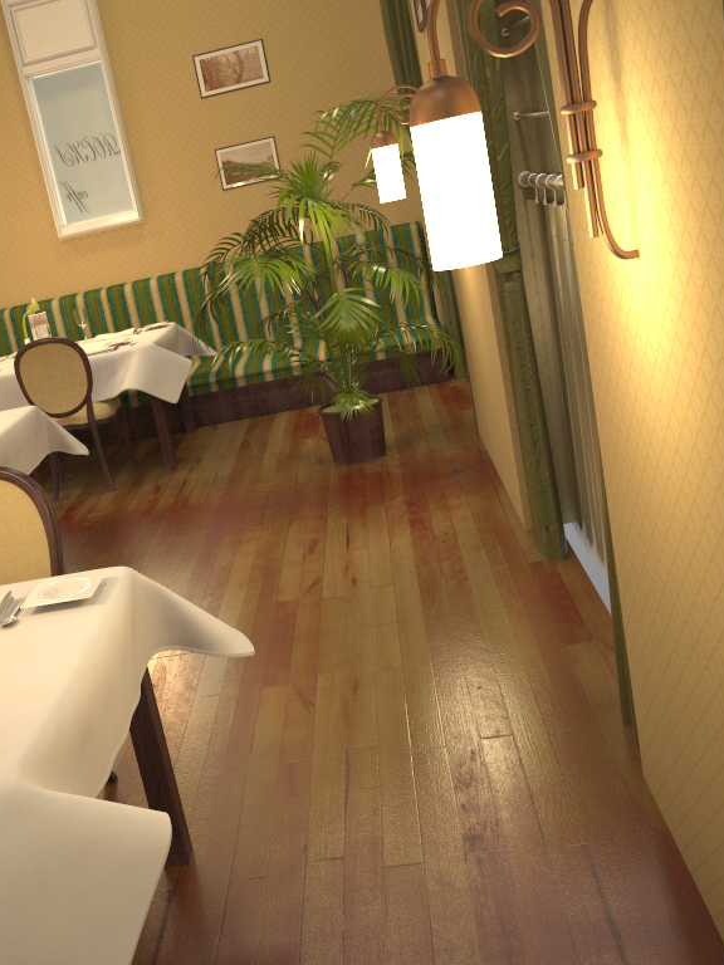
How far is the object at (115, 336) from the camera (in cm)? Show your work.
Endpoints: (89, 341), (135, 331)
Physical size: about 31.2 cm
Apparent size = sqrt((135 - 89)^2 + (341 - 331)^2) = 47 px
Focal length: about 1110 px
Depth = focal length * physical size / apparent size = 1110 * 31.2 / 47 = 736.9 cm
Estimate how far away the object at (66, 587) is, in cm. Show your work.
Endpoints: (28, 595), (100, 583)
Physical size: about 15.7 cm
Apparent size = sqrt((100 - 28)^2 + (595 - 583)^2) = 73 px
Depth = focal length * physical size / apparent size = 1110 * 15.7 / 73 = 238.7 cm
